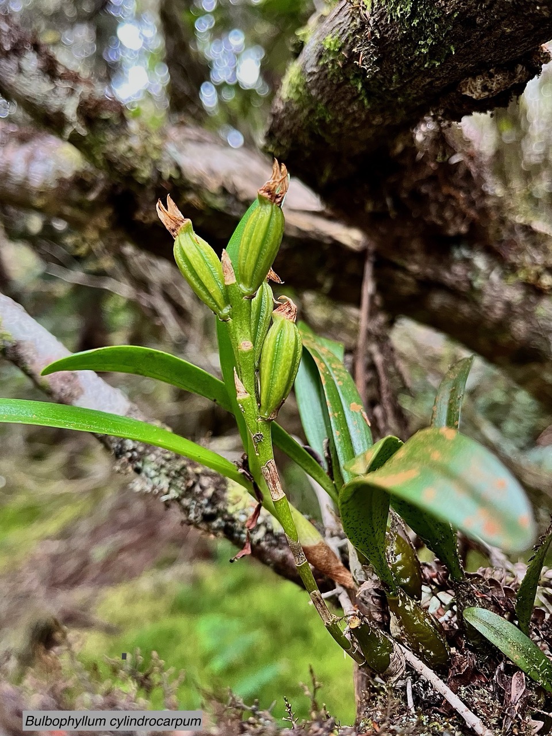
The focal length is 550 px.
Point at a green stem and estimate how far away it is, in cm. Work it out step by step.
Position in the image: (269, 464)
Endpoints: (231, 287), (357, 661)
Apparent size = √((357 - 231)² + (661 - 287)²) = 395 px
True size ≈ 8.2 cm
Distance = focal length × true size / apparent size = 550 × 8.2 / 395 = 11.4 cm
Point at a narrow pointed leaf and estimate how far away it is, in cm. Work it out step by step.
Position in the image: (416, 514)
Endpoints: (451, 576), (457, 362)
Apparent size = √((457 - 451)² + (576 - 362)²) = 214 px
True size ≈ 5.2 cm
Distance = focal length × true size / apparent size = 550 × 5.2 / 214 = 13.4 cm
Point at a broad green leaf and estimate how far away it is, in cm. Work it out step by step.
Position in the image: (181, 380)
Endpoints: (66, 356), (331, 482)
Apparent size = √((331 - 66)² + (482 - 356)²) = 293 px
True size ≈ 7.3 cm
Distance = focal length × true size / apparent size = 550 × 7.3 / 293 = 13.7 cm
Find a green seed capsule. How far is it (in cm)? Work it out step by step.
Position in the image: (261, 233)
Endpoints: (245, 294), (282, 165)
Apparent size = √((282 - 245)² + (294 - 165)²) = 134 px
True size ≈ 2.7 cm
Distance = focal length × true size / apparent size = 550 × 2.7 / 134 = 11.1 cm
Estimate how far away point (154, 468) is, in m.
0.17
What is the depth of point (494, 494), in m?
0.08
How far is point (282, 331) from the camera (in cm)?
11.3
